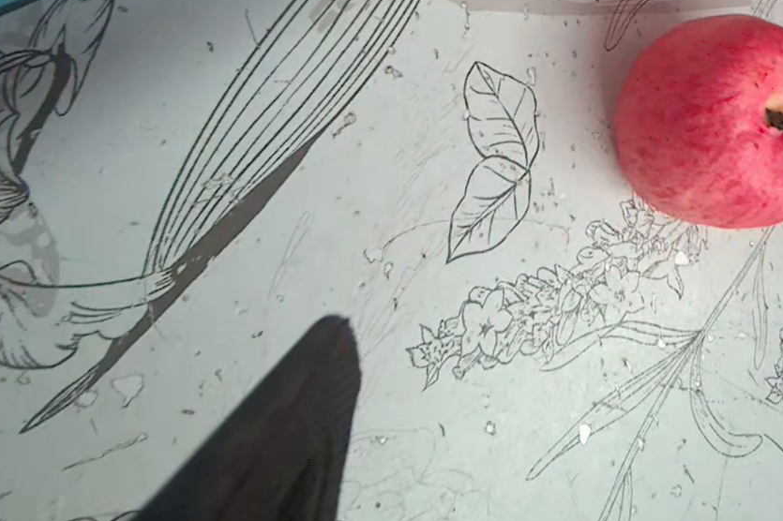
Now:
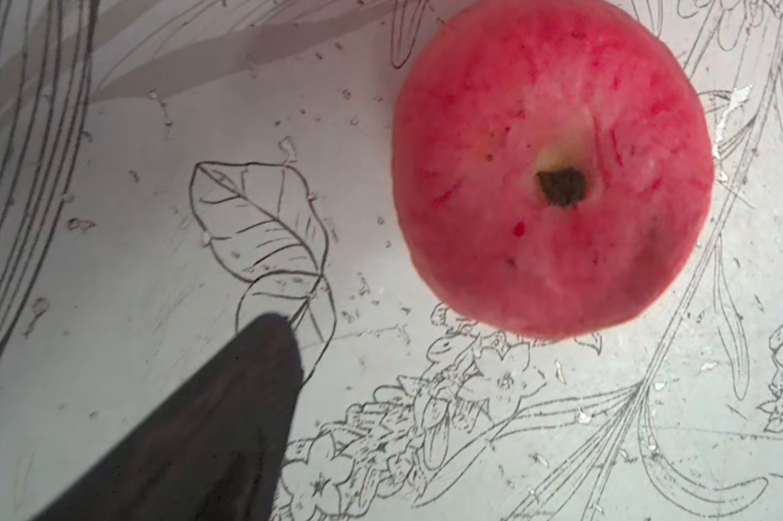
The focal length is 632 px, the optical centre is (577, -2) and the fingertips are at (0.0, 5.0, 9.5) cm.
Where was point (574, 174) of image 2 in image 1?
out of view
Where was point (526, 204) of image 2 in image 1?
[762, 121]
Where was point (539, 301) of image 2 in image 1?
[759, 178]
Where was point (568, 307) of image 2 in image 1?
[772, 188]
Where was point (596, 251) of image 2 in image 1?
out of view
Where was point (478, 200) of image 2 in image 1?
[747, 105]
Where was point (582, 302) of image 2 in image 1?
[781, 187]
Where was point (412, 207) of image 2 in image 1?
[695, 104]
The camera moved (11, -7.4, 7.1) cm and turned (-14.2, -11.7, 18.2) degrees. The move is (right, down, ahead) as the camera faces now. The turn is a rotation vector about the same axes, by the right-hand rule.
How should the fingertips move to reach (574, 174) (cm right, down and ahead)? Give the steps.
Match in image 1: out of view, so can't triangulate
Depth: about 12.1 cm
Right of the camera: about -0.1 cm
Down from the camera: about 3.2 cm
Offset = (right, down, depth) - fingertips = (-0.1, 3.2, 12.1) - (0.0, 5.0, 9.5) = (-0.1, -1.8, 2.6) cm
Between the fingers? no
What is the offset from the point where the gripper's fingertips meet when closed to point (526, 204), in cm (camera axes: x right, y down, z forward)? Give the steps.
Match in image 1: (762, 121)
Lens distortion: small
Corrected for the turn = (762, 121) rotated by (14.2, 11.7, -18.2) degrees = (917, -122)
Shift in x = 917 - 526 = 391 px
Pixels from centre = 917 - 577 = 340 px
Depth = (focal length * move right - pixels from centre * move ahead) / shift = (632 * 11 - 340 * 7.1) / 391 = (6952 - 2414) / 391 = 4538 / 391 = 11.6 cm
Right of the camera: about -0.9 cm
Down from the camera: about 3.6 cm
Offset = (right, down, depth) - fingertips = (-0.9, 3.6, 11.6) - (0.0, 5.0, 9.5) = (-0.9, -1.4, 2.1) cm
Between the fingers? no
